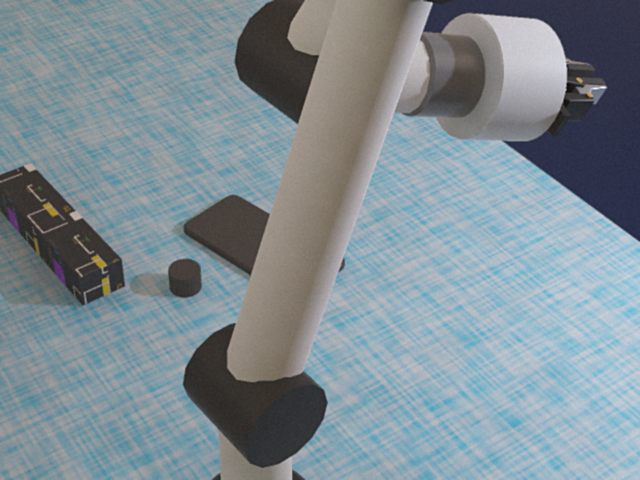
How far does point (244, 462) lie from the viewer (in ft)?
2.453

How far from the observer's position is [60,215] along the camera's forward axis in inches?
41.79

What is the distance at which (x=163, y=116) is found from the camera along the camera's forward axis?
4.109 feet

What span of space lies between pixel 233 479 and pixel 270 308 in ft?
0.483

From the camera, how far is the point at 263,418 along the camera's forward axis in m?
0.697

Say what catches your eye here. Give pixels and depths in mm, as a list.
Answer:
- box (60,235): 1039 mm

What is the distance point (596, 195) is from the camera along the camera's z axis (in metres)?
2.405

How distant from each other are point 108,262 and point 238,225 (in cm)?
14.3

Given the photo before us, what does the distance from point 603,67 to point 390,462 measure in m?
2.104

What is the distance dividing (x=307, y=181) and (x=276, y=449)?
185 millimetres

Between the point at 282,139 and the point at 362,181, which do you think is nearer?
the point at 362,181

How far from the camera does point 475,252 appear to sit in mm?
1087

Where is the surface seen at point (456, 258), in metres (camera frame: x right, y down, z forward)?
(0.129, 0.018, 1.079)

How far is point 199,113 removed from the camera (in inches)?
49.54

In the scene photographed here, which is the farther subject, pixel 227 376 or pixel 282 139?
pixel 282 139

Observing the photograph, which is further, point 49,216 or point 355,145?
point 49,216

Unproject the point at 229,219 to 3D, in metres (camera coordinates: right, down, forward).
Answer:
(-0.088, -0.020, 1.104)

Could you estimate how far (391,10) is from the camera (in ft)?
1.965
